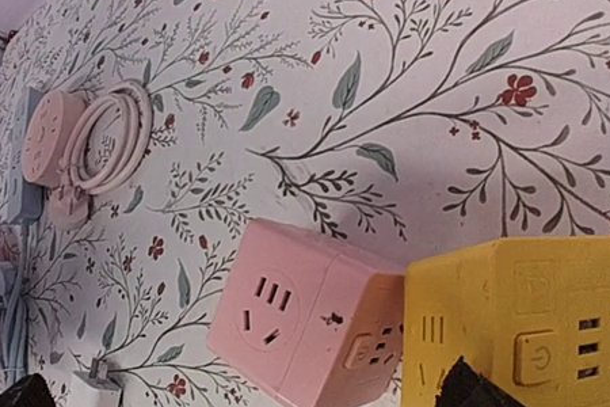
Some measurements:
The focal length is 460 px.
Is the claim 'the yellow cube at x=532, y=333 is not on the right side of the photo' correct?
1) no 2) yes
1
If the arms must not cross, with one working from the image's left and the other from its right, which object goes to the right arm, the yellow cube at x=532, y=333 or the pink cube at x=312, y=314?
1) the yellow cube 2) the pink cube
1
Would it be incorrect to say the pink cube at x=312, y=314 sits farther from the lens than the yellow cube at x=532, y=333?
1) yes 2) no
2
